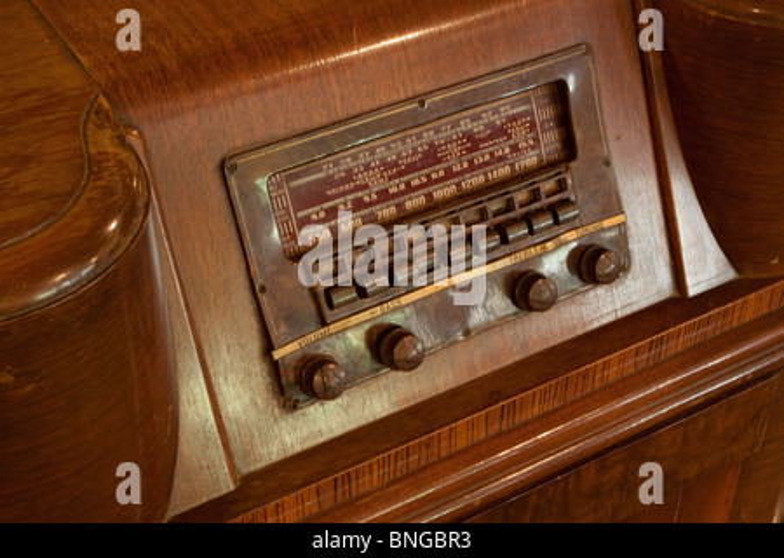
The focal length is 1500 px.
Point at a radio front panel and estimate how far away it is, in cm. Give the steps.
Position in the image: (427, 224)
Edge pixels: (260, 300), (605, 140)
Size in the image = √((605 - 260)² + (300 - 140)²) = 380 px
Real size ≈ 25.6 cm
Distance from the camera = focal length × real size / size in the image = 1500 × 25.6 / 380 = 101.1 cm
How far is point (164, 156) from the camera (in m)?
0.935
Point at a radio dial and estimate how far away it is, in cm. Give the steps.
Position in the image: (401, 349)
Edge pixels: (378, 340), (424, 360)
Size in the image = √((424 - 378)² + (360 - 340)²) = 50 px
Real size ≈ 3.2 cm
Distance from the camera = focal length × real size / size in the image = 1500 × 3.2 / 50 = 96.0 cm
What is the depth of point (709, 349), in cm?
109.8
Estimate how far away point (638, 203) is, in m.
1.092
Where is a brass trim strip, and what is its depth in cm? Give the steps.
Position in the image: (446, 285)
Edge pixels: (272, 354), (624, 215)
Size in the image = √((624 - 272)² + (354 - 215)²) = 378 px
Real size ≈ 25.6 cm
Distance from the camera = focal length × real size / size in the image = 1500 × 25.6 / 378 = 101.6 cm
